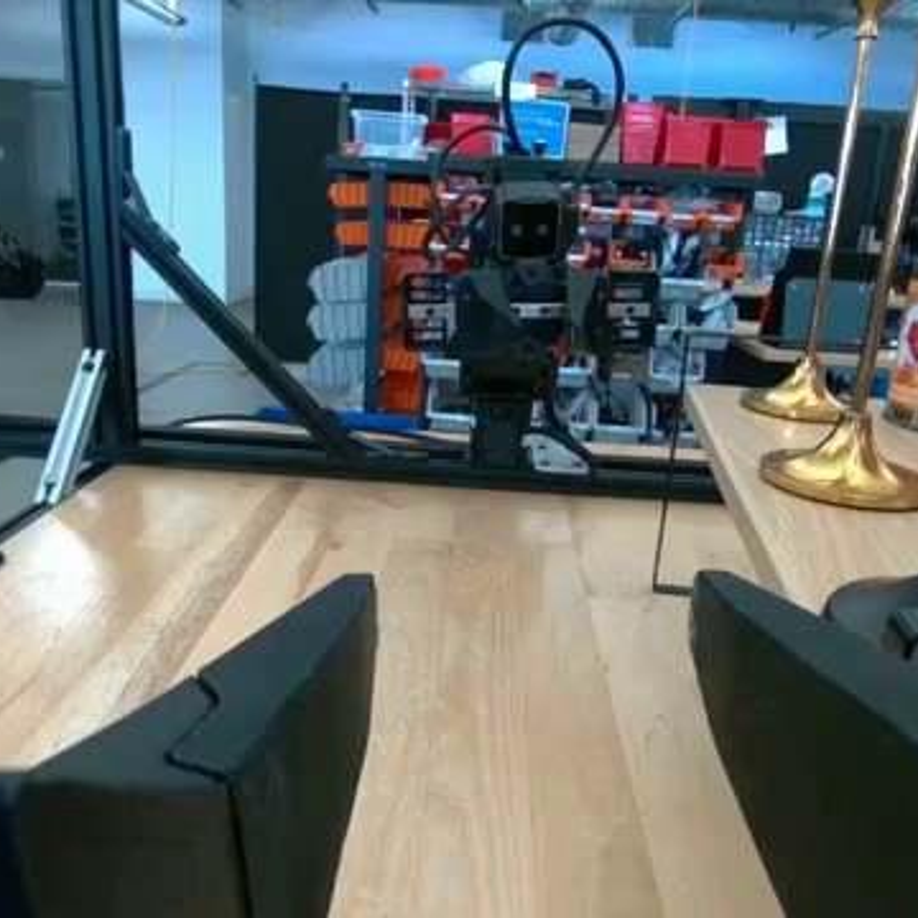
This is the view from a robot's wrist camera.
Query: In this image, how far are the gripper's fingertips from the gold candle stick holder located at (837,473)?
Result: From the fingertips, the distance to the gold candle stick holder located at (837,473) comes to 26.1 centimetres.
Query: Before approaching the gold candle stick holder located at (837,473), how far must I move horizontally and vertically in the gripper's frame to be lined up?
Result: The alignment correction needed for the gold candle stick holder located at (837,473) in the end effector's frame is 14.1 centimetres right and 6.2 centimetres down.
